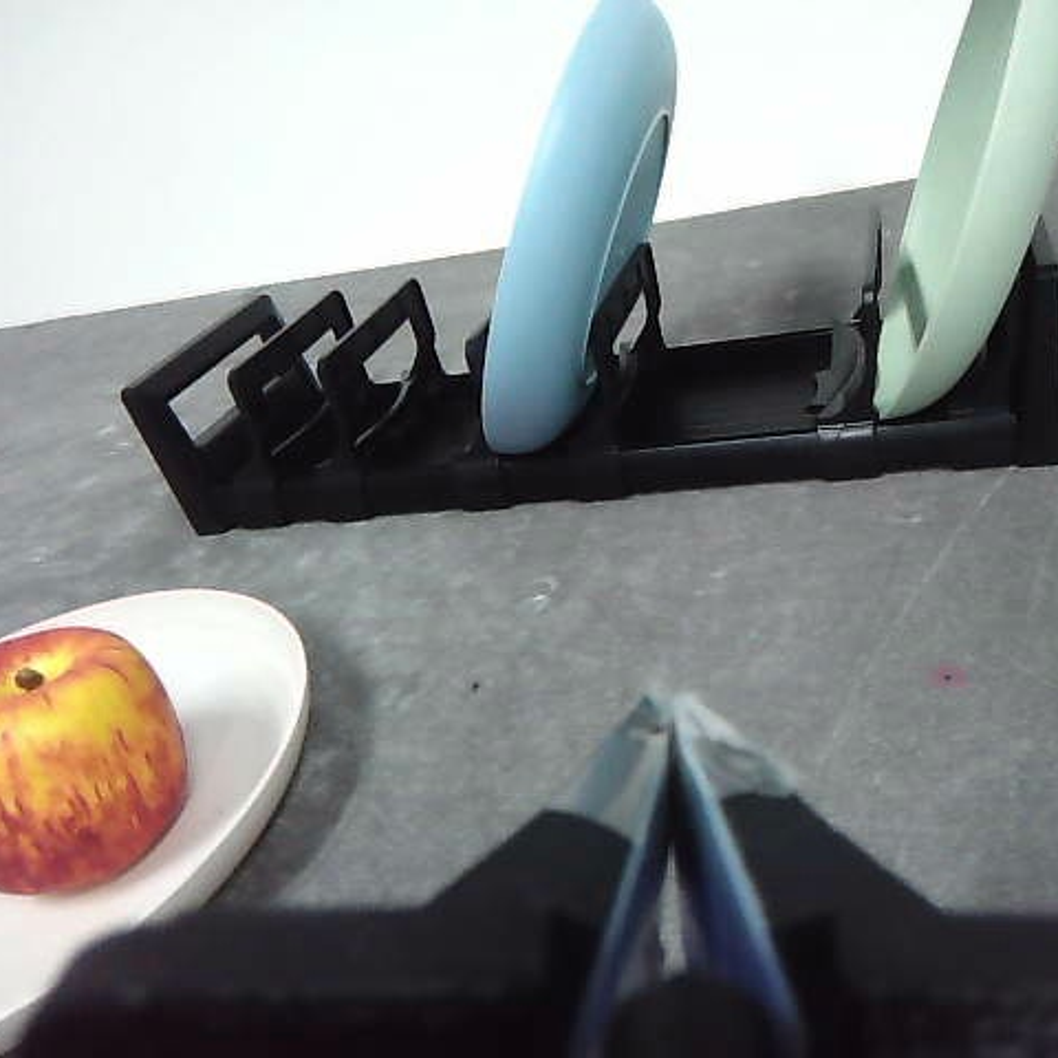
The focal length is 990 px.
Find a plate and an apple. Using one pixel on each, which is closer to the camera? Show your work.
Plate: pixel (223, 651), depth: about 37.1 cm
Apple: pixel (71, 750), depth: about 27.3 cm
Comparison: 27.3 < 37.1
Closer: apple
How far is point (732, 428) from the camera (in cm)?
44.7
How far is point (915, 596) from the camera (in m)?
0.335
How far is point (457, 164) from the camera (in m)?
0.753
